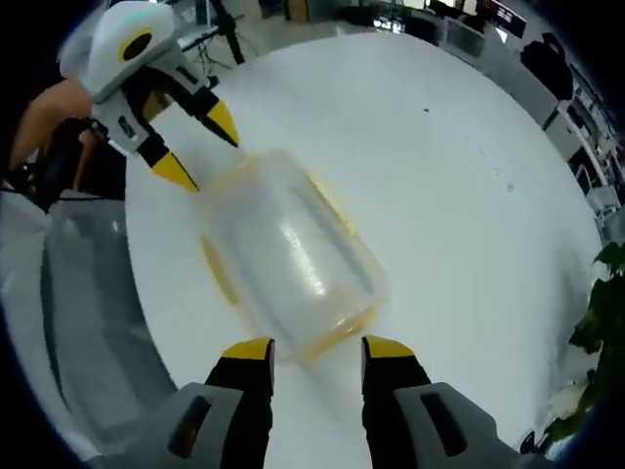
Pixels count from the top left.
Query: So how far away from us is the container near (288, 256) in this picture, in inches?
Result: 8.9 inches
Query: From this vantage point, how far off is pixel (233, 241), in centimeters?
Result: 23.6 centimeters
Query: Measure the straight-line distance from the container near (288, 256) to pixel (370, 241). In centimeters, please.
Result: 9.2 centimeters
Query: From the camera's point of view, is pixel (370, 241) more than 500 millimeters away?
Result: no
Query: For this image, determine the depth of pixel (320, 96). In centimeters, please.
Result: 31.6 centimeters
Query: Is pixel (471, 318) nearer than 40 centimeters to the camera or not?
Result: yes
